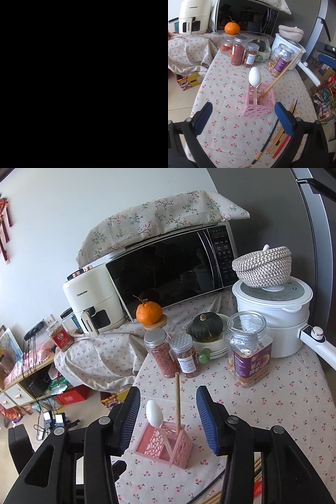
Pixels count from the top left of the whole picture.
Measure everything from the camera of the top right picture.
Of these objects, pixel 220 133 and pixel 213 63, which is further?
pixel 213 63

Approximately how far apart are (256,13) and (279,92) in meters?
0.515

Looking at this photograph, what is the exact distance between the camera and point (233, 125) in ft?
0.719

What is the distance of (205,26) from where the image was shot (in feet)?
1.186

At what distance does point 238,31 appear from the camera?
1.151 feet

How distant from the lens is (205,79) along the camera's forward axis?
28.6 centimetres

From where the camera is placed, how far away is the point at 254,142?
198 millimetres

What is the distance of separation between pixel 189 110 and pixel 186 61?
1.201 feet

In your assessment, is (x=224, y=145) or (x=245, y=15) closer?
(x=224, y=145)

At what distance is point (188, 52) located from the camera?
36.6 centimetres

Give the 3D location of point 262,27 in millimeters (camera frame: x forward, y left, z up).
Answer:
(488, -89, 421)

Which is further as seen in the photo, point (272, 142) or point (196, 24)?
point (196, 24)

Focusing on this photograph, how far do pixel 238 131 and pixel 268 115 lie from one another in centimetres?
12.2

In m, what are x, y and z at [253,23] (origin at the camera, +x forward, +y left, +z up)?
(0.438, -0.025, 0.424)

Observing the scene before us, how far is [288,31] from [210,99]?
540mm

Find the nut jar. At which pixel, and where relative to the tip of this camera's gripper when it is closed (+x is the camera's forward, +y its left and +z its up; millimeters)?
(280, 60), offset (220, -151, 139)

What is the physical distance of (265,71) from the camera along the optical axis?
42.9 cm

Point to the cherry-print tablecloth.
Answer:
[226, 130]

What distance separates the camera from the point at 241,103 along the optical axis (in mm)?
277
